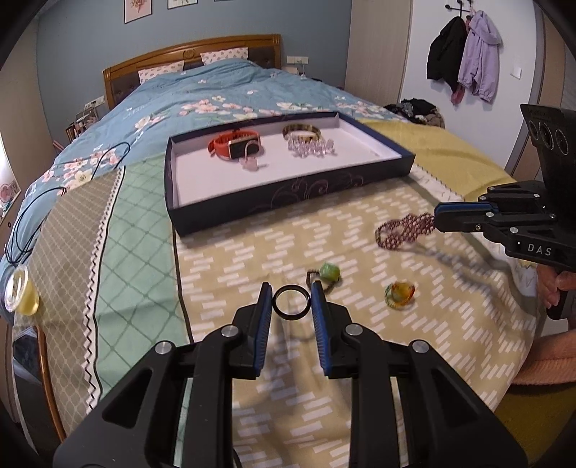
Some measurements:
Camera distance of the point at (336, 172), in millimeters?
Roughly 208 millimeters.
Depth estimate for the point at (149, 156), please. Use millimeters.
Approximately 408 millimeters.
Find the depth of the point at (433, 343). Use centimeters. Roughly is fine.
Maybe 12 centimeters.
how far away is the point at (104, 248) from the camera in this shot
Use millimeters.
162 millimeters from the camera.
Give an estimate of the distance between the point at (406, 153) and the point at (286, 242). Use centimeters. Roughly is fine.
Close to 22 centimeters.
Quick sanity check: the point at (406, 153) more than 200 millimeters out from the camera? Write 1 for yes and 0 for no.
1
